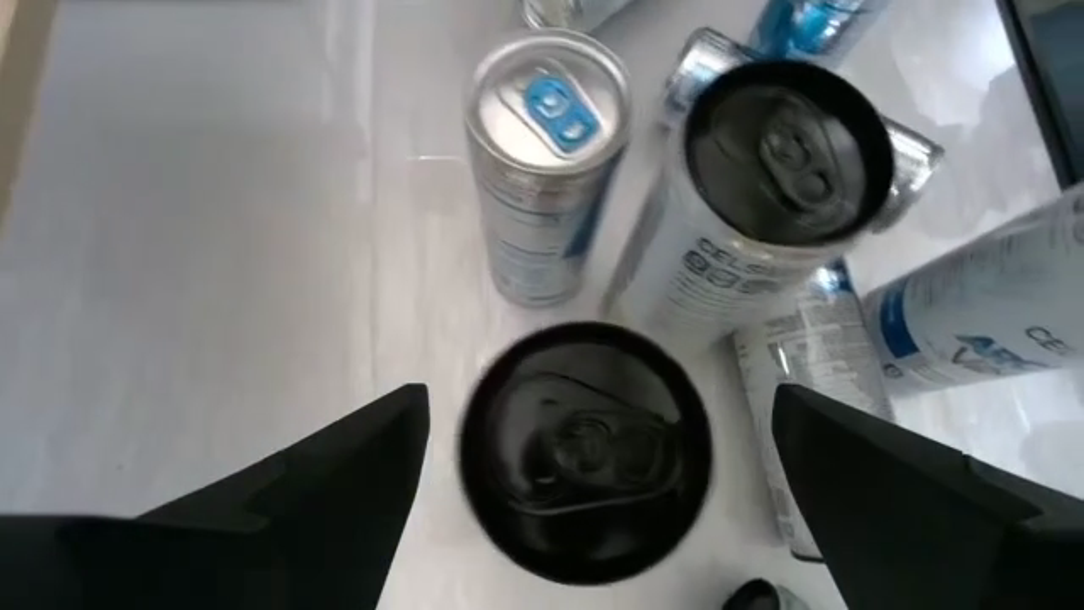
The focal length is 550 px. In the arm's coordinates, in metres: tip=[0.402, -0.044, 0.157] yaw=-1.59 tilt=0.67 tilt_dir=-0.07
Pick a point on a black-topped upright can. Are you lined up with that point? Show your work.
Black-topped upright can: at (585, 443)
Spot straight below the gripper: (592, 412)
Error right in the picture ≈ -0.002 m
Error up in the picture ≈ -0.006 m
Picture right, in the arm's axes = (cos(yaw), sin(yaw)) = (cos(-1.59), sin(-1.59)) = (-0.019, -1.000)
Picture up, in the arm's axes = (-sin(yaw), cos(yaw)) = (1.000, -0.019)
Move = error right × picture right + error up × picture up = -0.002 × (-0.019, -1.000) + (-0.006) × (1.000, -0.019) = (-0.006, 0.002) m
Goal = tip + move = (0.402, -0.044) + (-0.006, 0.002) = (0.396, -0.042) m
Distance to move = √((-0.006)² + 0.002²) = 0.006 m
Lined up (within 0.02 m)? 0.006 < 0.02, so yes
